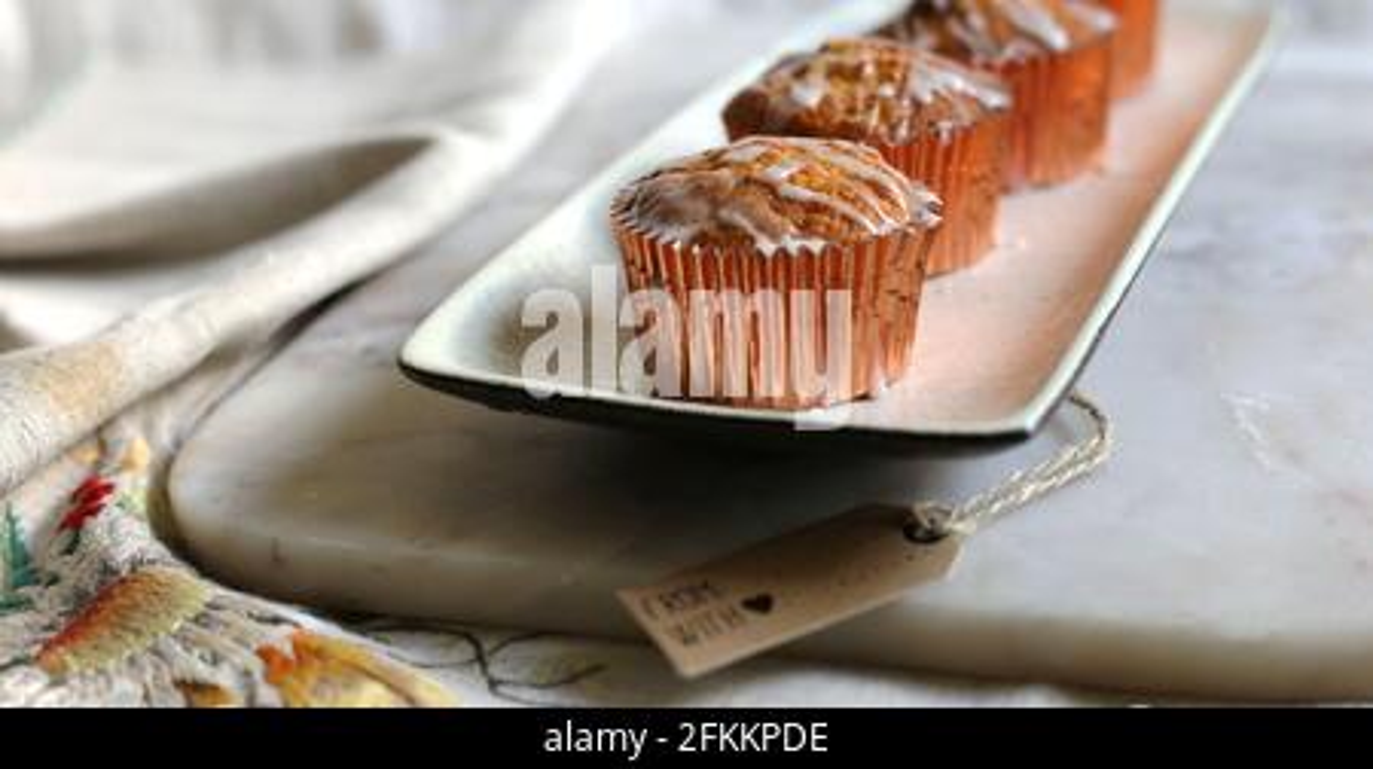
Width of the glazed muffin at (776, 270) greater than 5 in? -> No.
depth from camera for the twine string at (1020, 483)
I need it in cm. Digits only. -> 65
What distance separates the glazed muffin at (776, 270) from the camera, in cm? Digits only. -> 67
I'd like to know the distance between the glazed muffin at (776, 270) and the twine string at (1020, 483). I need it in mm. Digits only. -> 71
